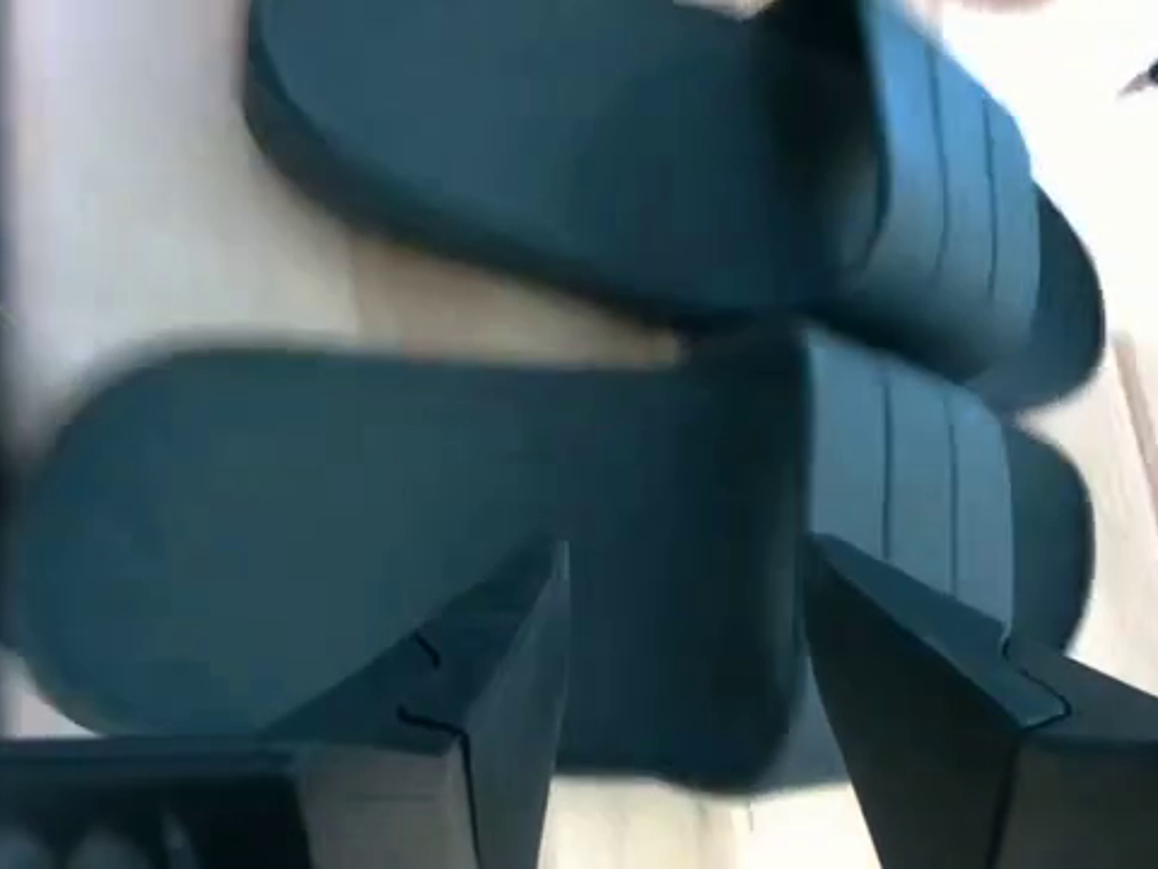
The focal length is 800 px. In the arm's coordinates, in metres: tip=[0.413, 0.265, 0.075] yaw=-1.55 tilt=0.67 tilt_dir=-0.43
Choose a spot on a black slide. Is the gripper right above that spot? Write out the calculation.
Black slide: at (273, 496)
Going straight down, the gripper lands at: (605, 583)
Offset right in the picture ≈ -0.061 m
Offset up in the picture ≈ 0.013 m
Picture right, in the arm's axes = (cos(yaw), sin(yaw)) = (cos(-1.55), sin(-1.55)) = (0.021, -1.000)
Picture up, in the arm's axes = (-sin(yaw), cos(yaw)) = (1.000, 0.021)
Move = offset right × picture right + offset up × picture up = -0.061 × (0.021, -1.000) + 0.013 × (1.000, 0.021) = (0.012, 0.061) m
Goal = tip + move = (0.413, 0.265) + (0.012, 0.061) = (0.425, 0.326) m
Length of the move = √(0.012² + 0.061²) = 0.062 m
Lined up (within 0.02 m)? 0.062 ≥ 0.02, so no
